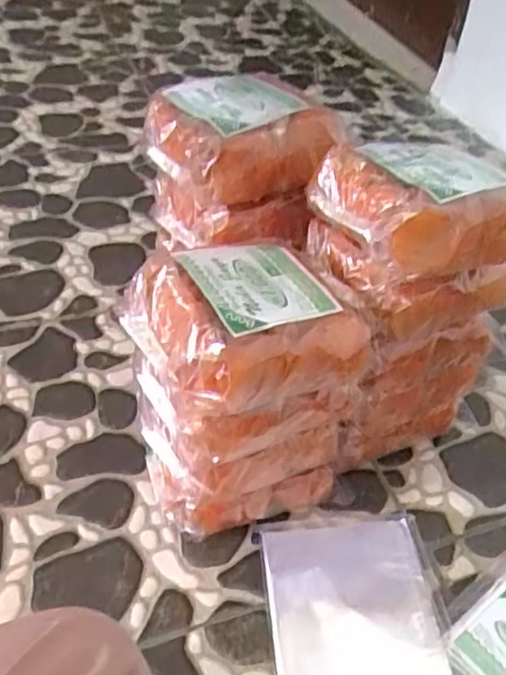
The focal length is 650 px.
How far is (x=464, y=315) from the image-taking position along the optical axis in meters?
0.519

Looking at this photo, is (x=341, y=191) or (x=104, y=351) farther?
(x=104, y=351)

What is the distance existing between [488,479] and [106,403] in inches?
15.51

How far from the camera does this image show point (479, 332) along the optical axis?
543 millimetres

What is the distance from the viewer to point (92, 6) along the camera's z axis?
4.021 ft

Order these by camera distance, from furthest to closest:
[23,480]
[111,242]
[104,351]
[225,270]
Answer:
[111,242], [104,351], [23,480], [225,270]

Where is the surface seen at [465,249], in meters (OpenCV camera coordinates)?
(0.147, -0.061, 0.443)

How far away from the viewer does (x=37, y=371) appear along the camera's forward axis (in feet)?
2.264

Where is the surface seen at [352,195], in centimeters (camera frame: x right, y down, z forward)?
(7.1, -10.1, 46.5)

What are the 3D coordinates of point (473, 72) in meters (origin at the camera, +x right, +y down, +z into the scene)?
(0.387, -0.465, 1.135)

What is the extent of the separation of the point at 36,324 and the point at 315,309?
1.351 feet

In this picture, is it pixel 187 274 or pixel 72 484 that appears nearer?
pixel 187 274

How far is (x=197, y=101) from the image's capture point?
0.526m

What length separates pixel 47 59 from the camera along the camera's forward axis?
3.781ft

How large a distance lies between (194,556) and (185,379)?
21.7cm

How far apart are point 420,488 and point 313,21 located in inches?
44.78

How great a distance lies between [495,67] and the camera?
3.701 feet

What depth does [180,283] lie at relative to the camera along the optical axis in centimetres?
43.9

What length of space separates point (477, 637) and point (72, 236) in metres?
0.650

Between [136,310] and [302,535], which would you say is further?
[302,535]

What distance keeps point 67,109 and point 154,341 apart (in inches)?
29.68

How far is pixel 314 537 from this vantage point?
560mm

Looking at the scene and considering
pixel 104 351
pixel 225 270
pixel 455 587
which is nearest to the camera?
pixel 225 270
